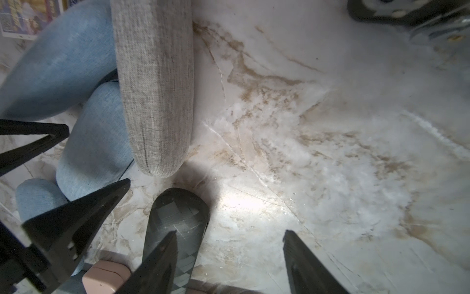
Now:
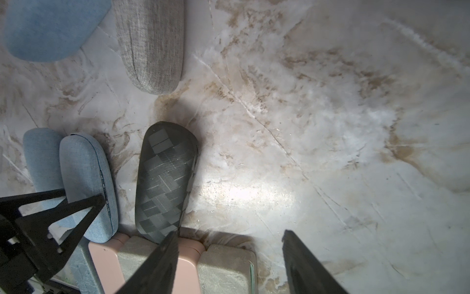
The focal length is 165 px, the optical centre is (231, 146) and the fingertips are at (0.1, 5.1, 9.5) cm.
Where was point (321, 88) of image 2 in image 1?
[336, 166]
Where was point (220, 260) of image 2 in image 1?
out of view
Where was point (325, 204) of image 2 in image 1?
[337, 270]
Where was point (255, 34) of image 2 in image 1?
[269, 111]
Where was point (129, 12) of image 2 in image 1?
[142, 115]
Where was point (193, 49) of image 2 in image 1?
[203, 117]
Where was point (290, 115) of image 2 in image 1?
[305, 188]
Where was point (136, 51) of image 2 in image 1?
[150, 150]
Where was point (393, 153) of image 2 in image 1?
[407, 230]
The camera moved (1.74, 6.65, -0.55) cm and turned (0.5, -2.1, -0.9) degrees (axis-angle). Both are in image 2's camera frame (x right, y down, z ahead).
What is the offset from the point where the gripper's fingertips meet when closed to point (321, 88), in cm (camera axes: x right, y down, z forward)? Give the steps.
Match in image 1: (336, 166)
Lens distortion: small
Without the rotation = (336, 166) rotated by (-0.5, 2.1, 0.9) degrees = (344, 170)
Shift in y = 170 - 88 = 82 px
Pixels from centre = 170 - 146 = 24 px
Depth = (focal length * move down - pixels from centre * move ahead) / shift = (165 * 6.65 - 24 * (-0.55)) / 82 = (1097.25 - (-13.2)) / 82 = 1110.45 / 82 = 13.5 cm
Right of the camera ≈ 7.3 cm
Down from the camera ≈ -4.4 cm
From the fingertips = (right, down, depth) - fingertips = (7.3, -4.4, 13.5) - (0.1, 5.1, 9.5) = (7.2, -9.5, 4.0) cm
Between the fingers? no
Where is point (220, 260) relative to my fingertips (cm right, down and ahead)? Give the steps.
Match in image 1: out of view, so can't triangulate
Estimated depth ≈ 20.3 cm
Right of the camera ≈ -1.4 cm
Down from the camera ≈ 13.1 cm
From the fingertips = (right, down, depth) - fingertips = (-1.4, 13.1, 20.3) - (0.1, 5.1, 9.5) = (-1.5, 8.0, 10.8) cm
Between the fingers? no
